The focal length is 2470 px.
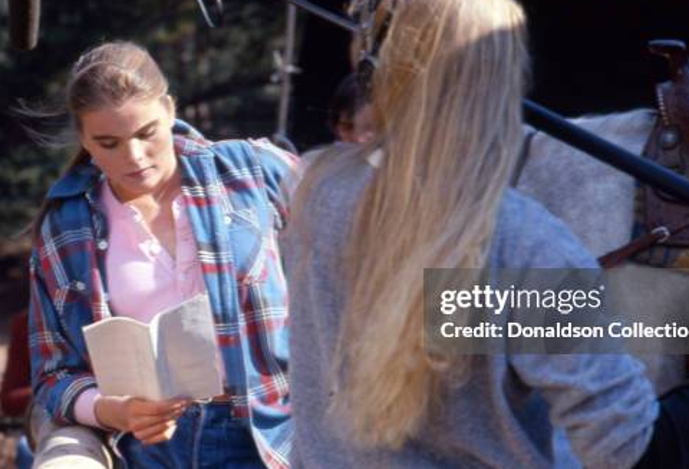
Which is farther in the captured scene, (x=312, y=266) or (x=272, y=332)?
(x=272, y=332)

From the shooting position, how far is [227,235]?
17.3 feet

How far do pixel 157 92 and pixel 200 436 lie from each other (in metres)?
0.81

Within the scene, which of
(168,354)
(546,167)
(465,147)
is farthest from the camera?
(546,167)

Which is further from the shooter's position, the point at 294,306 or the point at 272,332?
the point at 272,332

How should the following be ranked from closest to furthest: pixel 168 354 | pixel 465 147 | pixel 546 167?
pixel 465 147, pixel 168 354, pixel 546 167

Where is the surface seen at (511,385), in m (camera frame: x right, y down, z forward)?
(0.21, 0.19, 3.14)

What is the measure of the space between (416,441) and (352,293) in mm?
210

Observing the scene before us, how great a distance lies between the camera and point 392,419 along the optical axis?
3098mm

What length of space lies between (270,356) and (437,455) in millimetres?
2033

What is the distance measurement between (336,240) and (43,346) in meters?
2.19

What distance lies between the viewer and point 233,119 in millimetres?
22674

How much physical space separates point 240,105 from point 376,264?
20.0 metres

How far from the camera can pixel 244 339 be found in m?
5.18

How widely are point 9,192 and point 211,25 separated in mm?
16506

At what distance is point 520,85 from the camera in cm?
319

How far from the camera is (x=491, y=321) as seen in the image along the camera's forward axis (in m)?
3.06

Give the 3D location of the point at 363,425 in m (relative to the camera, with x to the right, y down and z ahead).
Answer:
(0.02, 0.24, 3.16)

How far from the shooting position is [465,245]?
300 centimetres

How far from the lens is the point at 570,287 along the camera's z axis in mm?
3039

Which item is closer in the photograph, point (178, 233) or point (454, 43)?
point (454, 43)

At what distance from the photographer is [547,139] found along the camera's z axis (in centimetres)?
652

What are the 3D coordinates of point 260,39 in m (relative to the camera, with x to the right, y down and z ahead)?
(-0.78, -1.81, 22.85)
